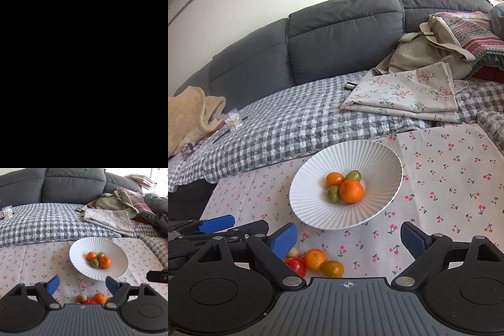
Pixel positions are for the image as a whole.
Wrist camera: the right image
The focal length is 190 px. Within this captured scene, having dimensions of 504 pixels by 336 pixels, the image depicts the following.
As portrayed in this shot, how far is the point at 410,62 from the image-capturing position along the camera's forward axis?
1.859 ft

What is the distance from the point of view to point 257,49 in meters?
0.870

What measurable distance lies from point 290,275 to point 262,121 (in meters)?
0.670

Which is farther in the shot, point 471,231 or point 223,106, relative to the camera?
point 223,106

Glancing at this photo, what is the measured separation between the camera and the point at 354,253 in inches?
11.05

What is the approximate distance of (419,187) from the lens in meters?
0.330

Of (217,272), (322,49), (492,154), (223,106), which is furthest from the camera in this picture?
(223,106)

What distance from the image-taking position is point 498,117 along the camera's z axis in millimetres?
313

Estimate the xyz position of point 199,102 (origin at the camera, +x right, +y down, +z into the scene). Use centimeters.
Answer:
(-85.9, -41.9, 93.3)

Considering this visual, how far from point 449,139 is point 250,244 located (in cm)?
41.8

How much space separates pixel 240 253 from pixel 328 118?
0.473 m

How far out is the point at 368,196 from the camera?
336 millimetres

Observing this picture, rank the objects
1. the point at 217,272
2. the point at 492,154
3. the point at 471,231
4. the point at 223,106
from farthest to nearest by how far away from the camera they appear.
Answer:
the point at 223,106 > the point at 492,154 > the point at 471,231 > the point at 217,272

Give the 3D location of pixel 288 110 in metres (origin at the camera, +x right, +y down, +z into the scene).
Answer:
(-0.168, -0.204, 0.648)

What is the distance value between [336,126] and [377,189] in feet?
0.746

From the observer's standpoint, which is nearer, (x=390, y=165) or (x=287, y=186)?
(x=390, y=165)

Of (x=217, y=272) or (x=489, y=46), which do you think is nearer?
(x=217, y=272)

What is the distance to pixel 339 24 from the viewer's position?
0.732 m

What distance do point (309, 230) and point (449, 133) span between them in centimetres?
35.9

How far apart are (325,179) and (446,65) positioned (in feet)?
1.548

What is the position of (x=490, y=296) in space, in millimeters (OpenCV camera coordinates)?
(47, 39, 35)

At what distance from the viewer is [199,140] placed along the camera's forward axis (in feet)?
2.940

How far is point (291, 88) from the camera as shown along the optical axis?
884mm
